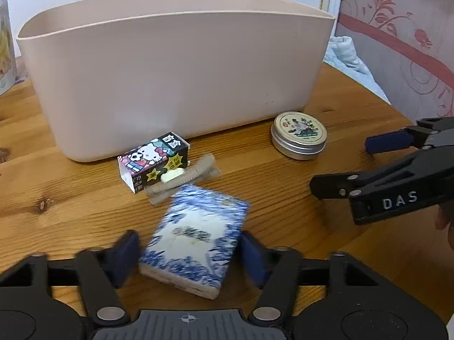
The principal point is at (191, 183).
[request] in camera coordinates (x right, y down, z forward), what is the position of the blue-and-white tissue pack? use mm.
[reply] 3, 38, 136
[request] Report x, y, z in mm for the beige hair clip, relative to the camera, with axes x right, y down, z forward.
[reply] -2, 3, 196
